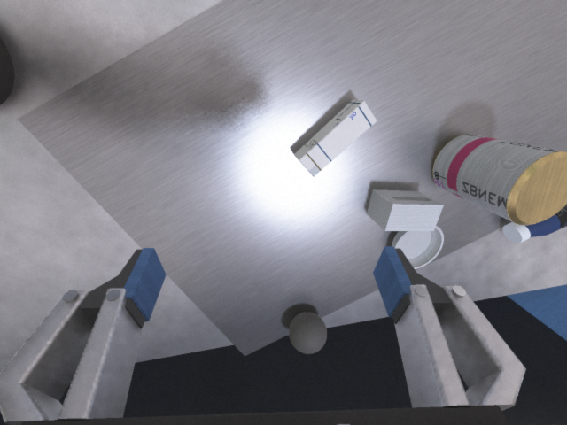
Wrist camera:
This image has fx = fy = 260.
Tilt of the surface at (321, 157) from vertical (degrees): 90
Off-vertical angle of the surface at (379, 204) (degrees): 0
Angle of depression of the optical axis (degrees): 63
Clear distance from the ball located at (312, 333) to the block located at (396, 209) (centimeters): 16.6
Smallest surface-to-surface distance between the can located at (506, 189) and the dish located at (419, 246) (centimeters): 4.7
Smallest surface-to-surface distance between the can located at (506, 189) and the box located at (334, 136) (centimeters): 11.2
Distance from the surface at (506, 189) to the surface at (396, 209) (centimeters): 9.8
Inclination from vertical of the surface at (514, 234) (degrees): 1
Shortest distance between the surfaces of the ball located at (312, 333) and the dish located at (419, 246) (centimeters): 13.6
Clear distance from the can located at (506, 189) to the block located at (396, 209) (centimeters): 2.3
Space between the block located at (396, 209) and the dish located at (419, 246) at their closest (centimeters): 0.7
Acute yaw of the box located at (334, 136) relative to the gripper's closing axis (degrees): 43
